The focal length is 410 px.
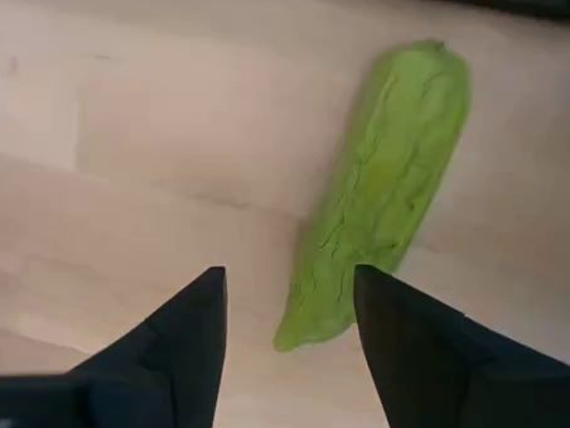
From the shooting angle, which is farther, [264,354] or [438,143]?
[264,354]

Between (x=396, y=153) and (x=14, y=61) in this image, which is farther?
(x=14, y=61)

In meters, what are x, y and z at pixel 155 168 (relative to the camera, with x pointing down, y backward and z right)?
(-0.021, -0.180, -0.059)

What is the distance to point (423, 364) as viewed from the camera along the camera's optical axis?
0.239 feet

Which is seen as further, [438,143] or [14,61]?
[14,61]

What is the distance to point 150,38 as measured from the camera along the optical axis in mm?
169

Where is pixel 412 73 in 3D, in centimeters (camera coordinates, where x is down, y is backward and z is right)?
(-4.8, -14.4, 4.4)

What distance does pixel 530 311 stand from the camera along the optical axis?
188 mm

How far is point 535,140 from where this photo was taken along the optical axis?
0.569 ft

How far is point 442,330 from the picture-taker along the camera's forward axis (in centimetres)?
7.1

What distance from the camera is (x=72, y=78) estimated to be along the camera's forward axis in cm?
17.3

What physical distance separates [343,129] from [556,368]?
12.8 cm

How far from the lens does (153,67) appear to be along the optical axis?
17.1cm

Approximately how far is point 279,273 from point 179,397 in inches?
4.91

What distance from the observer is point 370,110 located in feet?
0.485

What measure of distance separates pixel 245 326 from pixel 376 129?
10.9cm

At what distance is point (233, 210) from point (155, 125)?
0.168ft

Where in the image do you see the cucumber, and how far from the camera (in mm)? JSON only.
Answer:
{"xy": [383, 186], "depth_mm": 149}
